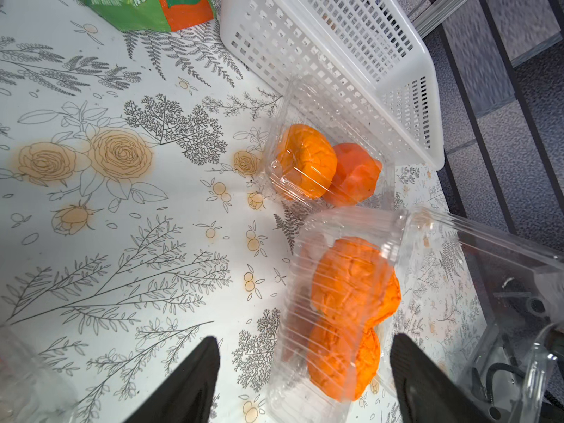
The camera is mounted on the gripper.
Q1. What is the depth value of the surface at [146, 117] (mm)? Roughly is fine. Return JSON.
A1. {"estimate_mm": 215}

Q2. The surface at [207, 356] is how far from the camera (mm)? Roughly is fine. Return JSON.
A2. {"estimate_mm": 92}

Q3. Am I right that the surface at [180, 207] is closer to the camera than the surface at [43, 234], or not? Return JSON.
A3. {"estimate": false}

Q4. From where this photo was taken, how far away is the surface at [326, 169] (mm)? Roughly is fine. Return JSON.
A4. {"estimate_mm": 237}

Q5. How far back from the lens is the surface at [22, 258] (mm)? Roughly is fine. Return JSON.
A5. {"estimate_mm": 155}

